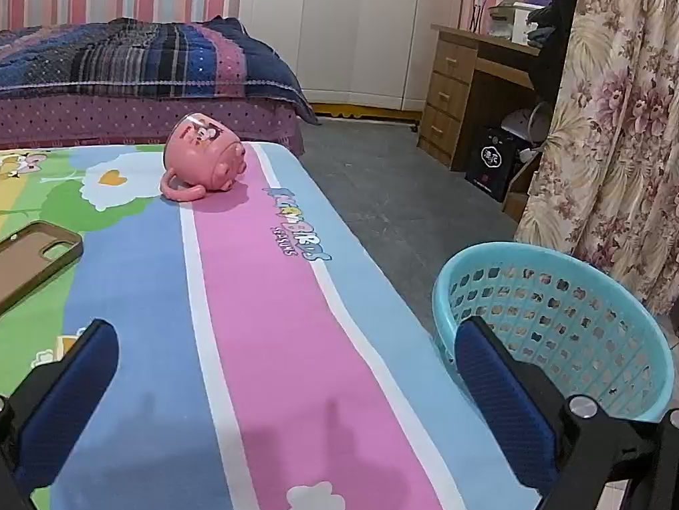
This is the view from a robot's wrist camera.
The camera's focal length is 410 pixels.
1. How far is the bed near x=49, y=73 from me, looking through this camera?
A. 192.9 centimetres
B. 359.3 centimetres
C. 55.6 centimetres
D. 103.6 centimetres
D.
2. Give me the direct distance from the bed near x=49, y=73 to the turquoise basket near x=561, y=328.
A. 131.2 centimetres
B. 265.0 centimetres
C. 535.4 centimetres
A.
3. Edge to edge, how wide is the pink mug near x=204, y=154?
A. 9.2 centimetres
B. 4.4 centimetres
A.
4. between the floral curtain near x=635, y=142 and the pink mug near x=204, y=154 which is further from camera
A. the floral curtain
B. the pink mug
A.
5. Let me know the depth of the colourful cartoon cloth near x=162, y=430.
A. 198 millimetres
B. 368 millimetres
A.
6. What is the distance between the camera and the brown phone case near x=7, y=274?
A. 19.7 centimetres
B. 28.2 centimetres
B.
